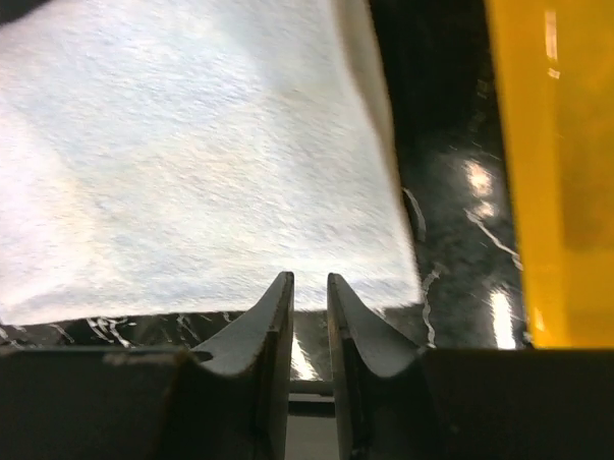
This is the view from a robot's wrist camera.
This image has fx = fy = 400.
In terms of distance to the camera, which is greater: the surface at (135,225) or the surface at (376,282)?

the surface at (135,225)

Distance of the surface at (113,192) from the lens? A rough figure will do. Write numbers in words.

twenty-three centimetres

What's the range from the camera to the surface at (599,272)? A rough figure will do. Write numbers in words.

eighteen centimetres

The surface at (504,57) or the surface at (64,85): which one is nearer the camera?

the surface at (504,57)

